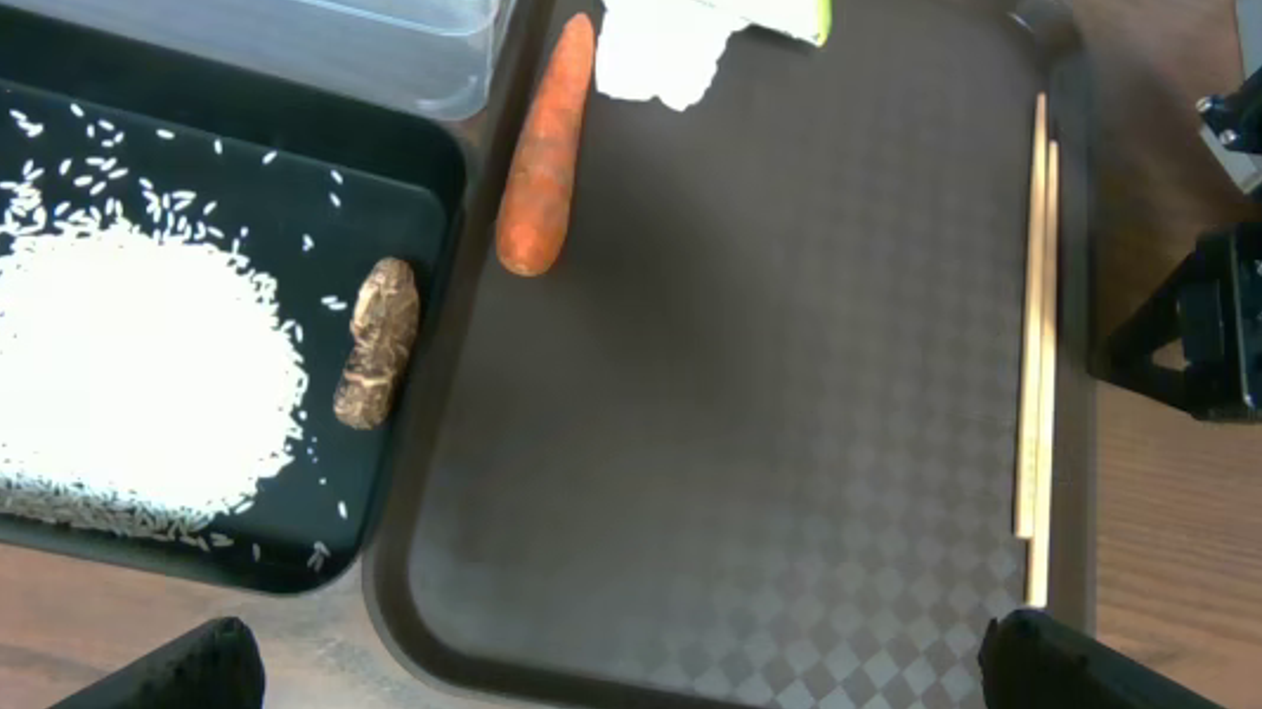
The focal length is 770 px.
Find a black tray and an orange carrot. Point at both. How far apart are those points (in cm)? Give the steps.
Black tray: pixel (695, 544), depth ≈ 31.6 cm
Orange carrot: pixel (537, 194), depth ≈ 33.5 cm
Difference across the image ≈ 16.3 cm
Depth difference = 33.5 - 31.6 = 1.9 cm
Distance = sqrt(difference across the image^2 + depth difference^2) = sqrt(16.3^2 + 1.9^2) = 16.4 cm
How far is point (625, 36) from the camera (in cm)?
37.6
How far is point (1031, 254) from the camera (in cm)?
38.6
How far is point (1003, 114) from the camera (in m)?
0.407
